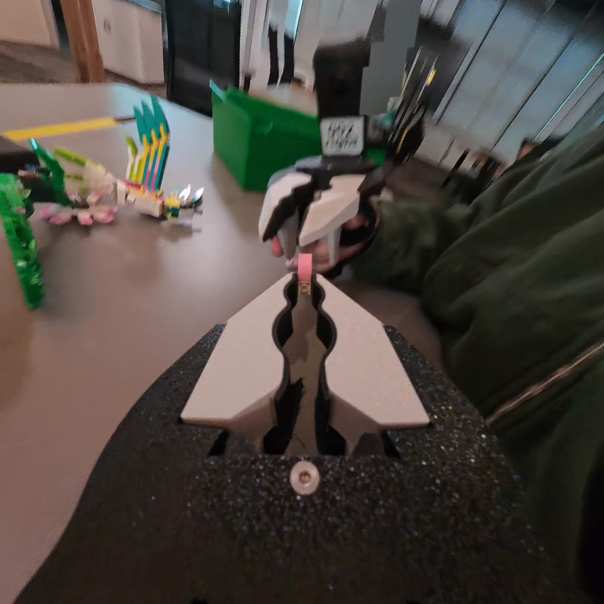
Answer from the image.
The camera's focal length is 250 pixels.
range to the bin near x=261, y=147 = 15.0 inches
range to the studded baseplate near x=19, y=241 = 6.0 inches
range to the spot at pixel x=77, y=162 = 10.1 inches
range to the small brick near x=304, y=266 = 5.6 inches
range to the spot at pixel x=278, y=315 = 4.0 inches
range to the colourful winged lego model near x=143, y=182 = 10.7 inches
the smooth grey table near x=137, y=294 z-depth = 8.5 inches
